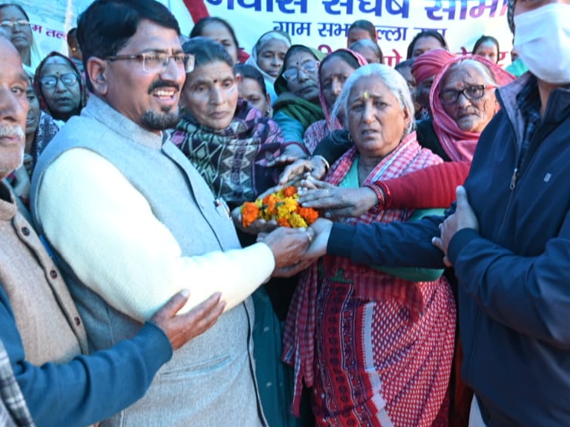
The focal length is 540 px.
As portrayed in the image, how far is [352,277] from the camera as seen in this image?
2.50 m

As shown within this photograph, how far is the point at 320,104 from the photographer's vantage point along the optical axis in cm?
516

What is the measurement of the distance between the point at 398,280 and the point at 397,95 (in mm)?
924

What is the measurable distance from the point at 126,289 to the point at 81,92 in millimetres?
3047

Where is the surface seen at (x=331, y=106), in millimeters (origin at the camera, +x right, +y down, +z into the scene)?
(389, -877, 4424)

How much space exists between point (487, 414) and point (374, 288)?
0.88 m

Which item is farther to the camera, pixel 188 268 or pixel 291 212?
pixel 291 212

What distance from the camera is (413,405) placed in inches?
102

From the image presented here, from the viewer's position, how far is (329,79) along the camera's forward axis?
4.36 m

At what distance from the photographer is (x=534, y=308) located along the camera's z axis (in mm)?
1287

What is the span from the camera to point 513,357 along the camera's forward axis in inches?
58.2

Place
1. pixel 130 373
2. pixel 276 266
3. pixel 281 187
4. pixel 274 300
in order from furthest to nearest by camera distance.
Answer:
1. pixel 274 300
2. pixel 281 187
3. pixel 276 266
4. pixel 130 373

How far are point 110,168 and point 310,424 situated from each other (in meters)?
1.93

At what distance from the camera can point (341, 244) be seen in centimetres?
224

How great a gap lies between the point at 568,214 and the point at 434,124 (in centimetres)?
224

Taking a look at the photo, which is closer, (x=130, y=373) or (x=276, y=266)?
(x=130, y=373)

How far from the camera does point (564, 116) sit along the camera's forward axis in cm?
146

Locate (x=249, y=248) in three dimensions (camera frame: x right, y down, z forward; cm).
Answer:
(-12, 13, 199)

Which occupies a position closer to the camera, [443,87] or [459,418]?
[459,418]

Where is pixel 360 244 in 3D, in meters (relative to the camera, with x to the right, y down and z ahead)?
(0.31, 0.13, 2.19)

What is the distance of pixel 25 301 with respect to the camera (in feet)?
4.94

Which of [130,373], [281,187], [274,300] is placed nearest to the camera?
[130,373]

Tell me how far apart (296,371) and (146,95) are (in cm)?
154
